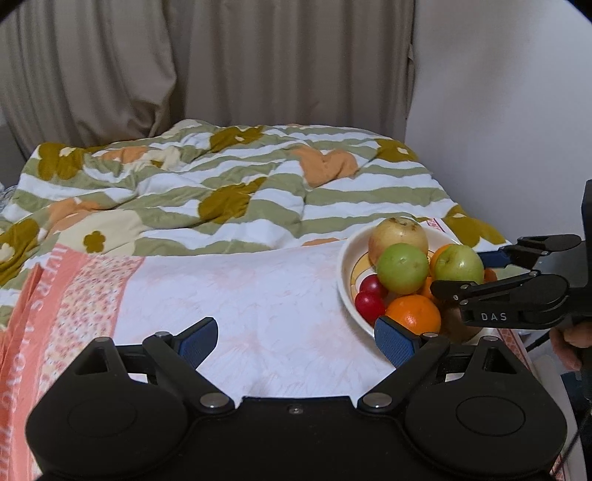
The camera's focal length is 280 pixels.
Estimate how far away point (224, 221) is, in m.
0.664
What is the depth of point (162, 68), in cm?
85.4
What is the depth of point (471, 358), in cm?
7.7
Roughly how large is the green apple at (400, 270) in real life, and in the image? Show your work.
Actual span ≈ 5.0 cm
Edge pixels: (390, 291), (414, 245)
Apparent span = √((414 − 390)² + (291 − 245)²) = 52 px
